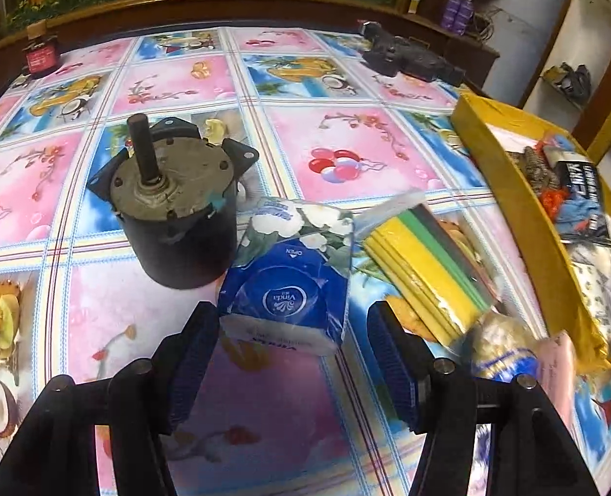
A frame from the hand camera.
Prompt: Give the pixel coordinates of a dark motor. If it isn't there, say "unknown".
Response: <178, 206>

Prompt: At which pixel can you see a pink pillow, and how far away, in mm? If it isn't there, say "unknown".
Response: unknown

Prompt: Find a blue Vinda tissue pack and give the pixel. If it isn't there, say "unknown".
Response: <291, 280>

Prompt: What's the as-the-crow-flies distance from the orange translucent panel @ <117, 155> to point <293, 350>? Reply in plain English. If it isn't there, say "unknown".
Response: unknown

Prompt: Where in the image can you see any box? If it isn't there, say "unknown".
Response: <518, 211>

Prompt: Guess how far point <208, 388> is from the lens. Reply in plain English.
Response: Around 122 millimetres.

